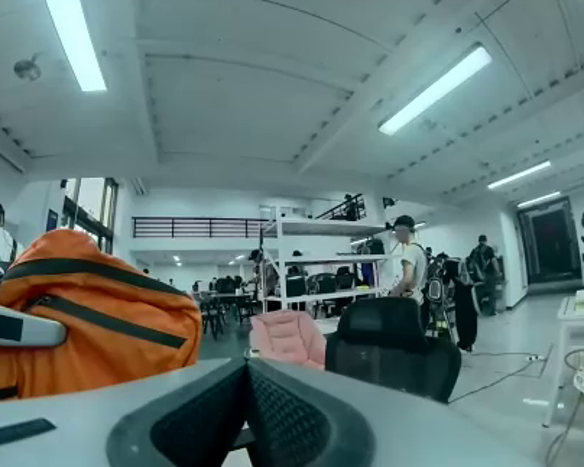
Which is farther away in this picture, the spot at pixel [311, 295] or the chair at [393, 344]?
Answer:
spot at pixel [311, 295]
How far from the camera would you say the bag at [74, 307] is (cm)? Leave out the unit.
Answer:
13.8
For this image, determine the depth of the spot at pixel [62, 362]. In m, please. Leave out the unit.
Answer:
0.112
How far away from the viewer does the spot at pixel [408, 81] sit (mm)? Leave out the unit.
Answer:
1844
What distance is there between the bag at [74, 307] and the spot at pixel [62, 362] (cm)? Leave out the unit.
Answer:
5.6
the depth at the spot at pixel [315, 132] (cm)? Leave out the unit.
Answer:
259.8
